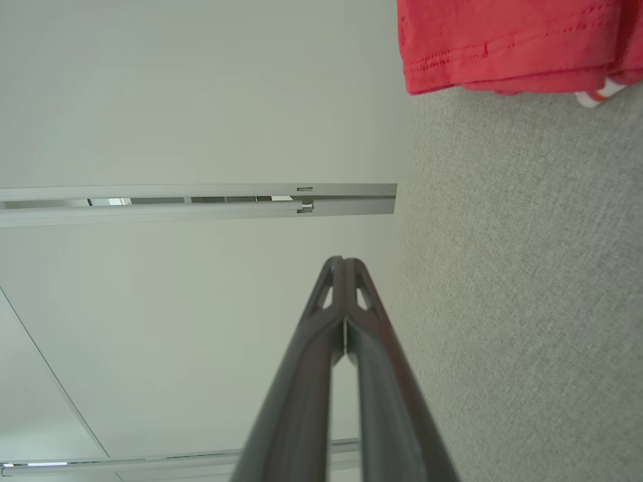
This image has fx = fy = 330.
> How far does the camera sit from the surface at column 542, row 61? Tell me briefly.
In this image, the depth of the surface at column 542, row 61 is roughly 0.113 metres.
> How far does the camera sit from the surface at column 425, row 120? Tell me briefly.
In this image, the depth of the surface at column 425, row 120 is roughly 0.308 metres.
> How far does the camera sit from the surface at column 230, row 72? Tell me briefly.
In this image, the depth of the surface at column 230, row 72 is roughly 0.527 metres.
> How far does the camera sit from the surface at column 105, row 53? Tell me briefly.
In this image, the depth of the surface at column 105, row 53 is roughly 0.502 metres.
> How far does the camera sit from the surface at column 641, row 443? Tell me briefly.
In this image, the depth of the surface at column 641, row 443 is roughly 0.116 metres.
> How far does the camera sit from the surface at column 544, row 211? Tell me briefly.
In this image, the depth of the surface at column 544, row 211 is roughly 0.160 metres.
